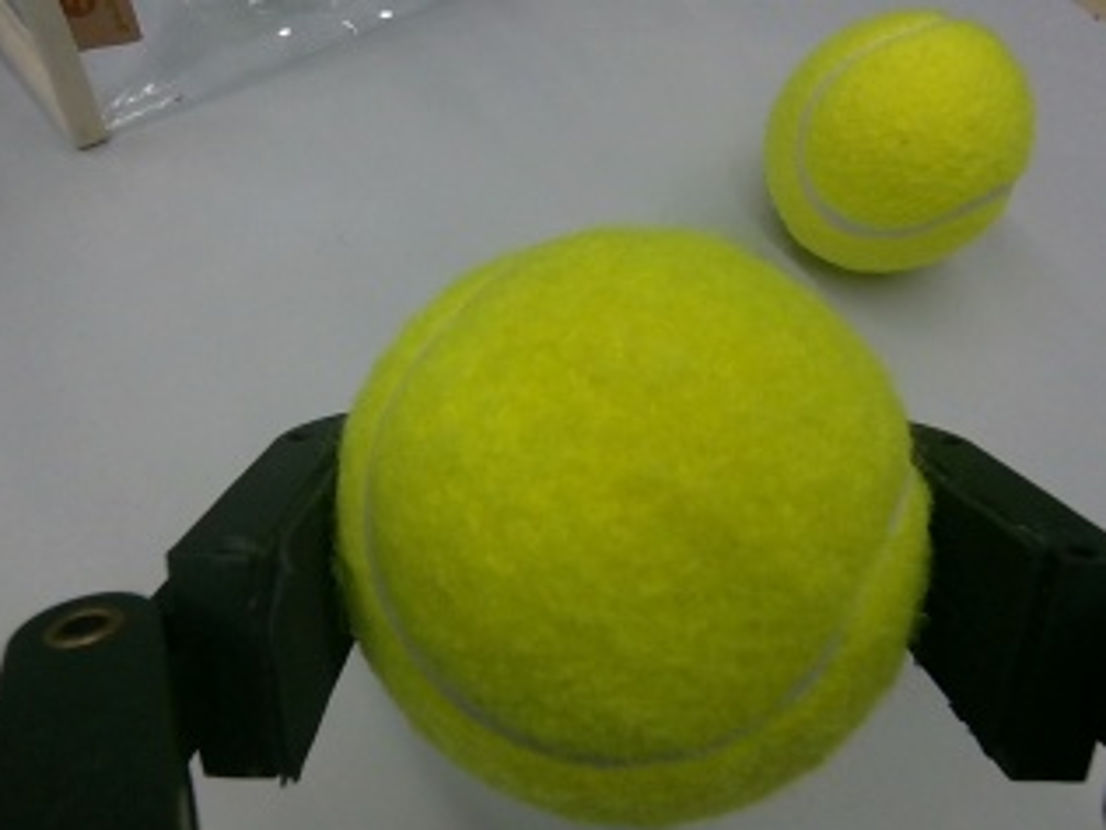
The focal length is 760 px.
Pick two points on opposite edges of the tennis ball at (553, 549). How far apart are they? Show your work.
Real span ≈ 6.0 cm
Opposite edges: (347, 607), (907, 451)
Span in the image = √((907 − 347)² + (607 − 451)²) = 581 px
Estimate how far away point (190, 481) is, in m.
0.183
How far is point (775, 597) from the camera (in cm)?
6.8
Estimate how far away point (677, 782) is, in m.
0.070
